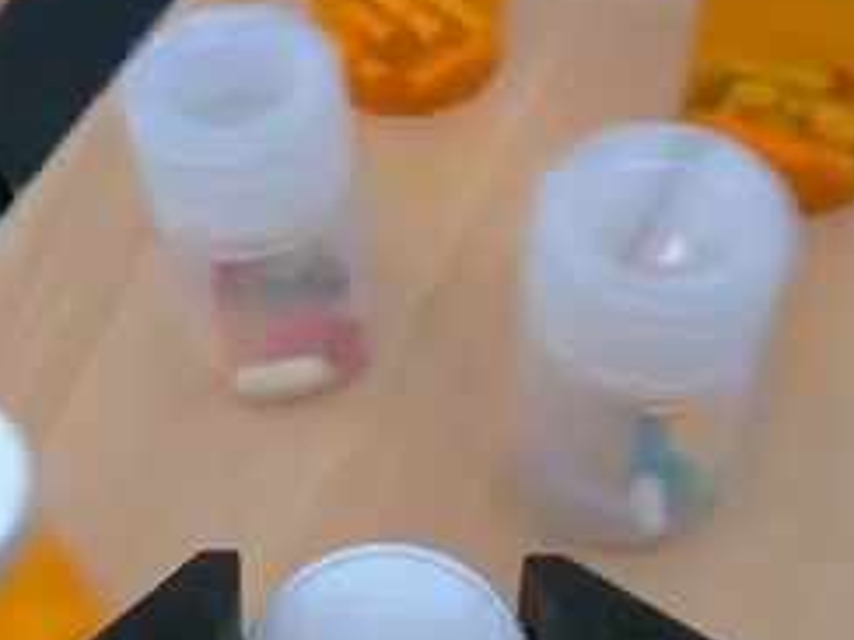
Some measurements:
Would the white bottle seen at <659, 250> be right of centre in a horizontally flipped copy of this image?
no
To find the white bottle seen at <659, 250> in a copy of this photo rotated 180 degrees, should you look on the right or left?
left
